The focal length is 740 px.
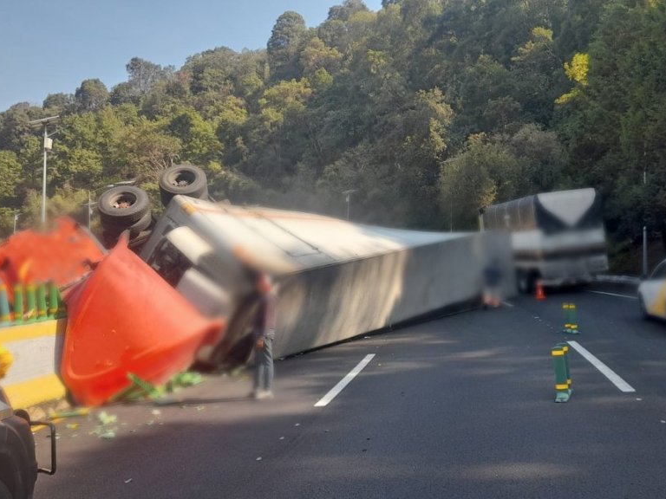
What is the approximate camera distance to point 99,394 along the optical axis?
484cm

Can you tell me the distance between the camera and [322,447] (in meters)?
6.46

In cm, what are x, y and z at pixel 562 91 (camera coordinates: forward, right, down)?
(3913, 1215, -838)

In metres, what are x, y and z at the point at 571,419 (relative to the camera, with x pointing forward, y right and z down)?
(7.11, 2.29, 1.64)

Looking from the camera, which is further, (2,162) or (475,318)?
(475,318)

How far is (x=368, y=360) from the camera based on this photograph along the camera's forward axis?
37.0 feet

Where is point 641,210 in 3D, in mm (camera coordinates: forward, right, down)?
(19196, 8000, -1002)

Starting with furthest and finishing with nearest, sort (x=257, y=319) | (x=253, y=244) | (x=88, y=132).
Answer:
(x=88, y=132) → (x=257, y=319) → (x=253, y=244)

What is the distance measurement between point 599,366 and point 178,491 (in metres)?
6.70

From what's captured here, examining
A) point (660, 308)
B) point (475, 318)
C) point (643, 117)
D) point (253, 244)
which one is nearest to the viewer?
point (253, 244)

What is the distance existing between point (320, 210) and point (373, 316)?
6579mm

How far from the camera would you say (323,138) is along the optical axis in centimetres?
615

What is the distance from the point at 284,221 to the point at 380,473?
2.52 metres

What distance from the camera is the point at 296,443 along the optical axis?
659 centimetres

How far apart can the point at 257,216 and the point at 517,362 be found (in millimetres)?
7811

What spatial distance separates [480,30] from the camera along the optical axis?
62731 mm

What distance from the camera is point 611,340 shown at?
12645 mm

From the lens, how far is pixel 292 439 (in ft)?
22.2

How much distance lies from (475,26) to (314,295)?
60.4m

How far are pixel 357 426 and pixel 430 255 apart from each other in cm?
401

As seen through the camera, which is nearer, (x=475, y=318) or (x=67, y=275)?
(x=67, y=275)

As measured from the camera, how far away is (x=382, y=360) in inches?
446

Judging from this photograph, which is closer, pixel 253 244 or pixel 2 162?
pixel 253 244
